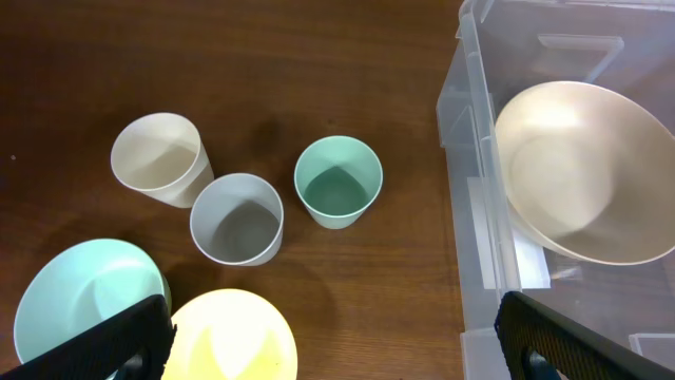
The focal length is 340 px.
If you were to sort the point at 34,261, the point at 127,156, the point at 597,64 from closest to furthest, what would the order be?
the point at 127,156
the point at 34,261
the point at 597,64

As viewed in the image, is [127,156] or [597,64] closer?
[127,156]

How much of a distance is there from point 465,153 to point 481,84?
9.5cm

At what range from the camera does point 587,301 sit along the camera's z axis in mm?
353

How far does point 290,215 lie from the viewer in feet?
1.225

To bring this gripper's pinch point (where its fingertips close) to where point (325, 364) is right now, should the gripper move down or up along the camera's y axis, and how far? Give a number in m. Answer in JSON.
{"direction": "down", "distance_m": 0.130}

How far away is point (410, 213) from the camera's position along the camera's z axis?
38.1 cm

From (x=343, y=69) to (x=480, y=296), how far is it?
316 millimetres

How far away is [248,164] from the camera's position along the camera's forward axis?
39.5 centimetres

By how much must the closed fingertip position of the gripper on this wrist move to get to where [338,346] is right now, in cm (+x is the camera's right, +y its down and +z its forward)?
(0.0, 11.6, 23.4)

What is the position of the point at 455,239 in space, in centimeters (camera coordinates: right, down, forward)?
(12.7, 5.2, 37.2)

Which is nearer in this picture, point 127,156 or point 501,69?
point 127,156

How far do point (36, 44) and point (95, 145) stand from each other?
182 millimetres

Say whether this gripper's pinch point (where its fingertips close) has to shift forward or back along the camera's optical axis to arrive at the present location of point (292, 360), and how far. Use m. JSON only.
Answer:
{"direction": "forward", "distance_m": 0.194}

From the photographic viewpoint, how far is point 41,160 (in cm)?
38.5

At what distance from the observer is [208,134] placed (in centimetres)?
40.6

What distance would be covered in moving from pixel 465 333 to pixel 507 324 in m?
0.276

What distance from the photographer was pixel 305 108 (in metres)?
0.424

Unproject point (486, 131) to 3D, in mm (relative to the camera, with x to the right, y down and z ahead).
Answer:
(115, -46, 264)

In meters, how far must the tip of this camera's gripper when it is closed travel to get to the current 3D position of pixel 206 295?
0.234

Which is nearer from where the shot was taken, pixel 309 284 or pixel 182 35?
pixel 309 284

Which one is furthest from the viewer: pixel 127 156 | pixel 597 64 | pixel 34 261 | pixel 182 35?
pixel 182 35

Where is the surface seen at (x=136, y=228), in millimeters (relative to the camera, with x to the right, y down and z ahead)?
(-215, 40, 362)

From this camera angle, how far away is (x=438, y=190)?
392 millimetres

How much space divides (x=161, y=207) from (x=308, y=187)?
16.1cm

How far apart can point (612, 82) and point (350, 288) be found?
0.388m

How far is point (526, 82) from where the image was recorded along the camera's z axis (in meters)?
0.406
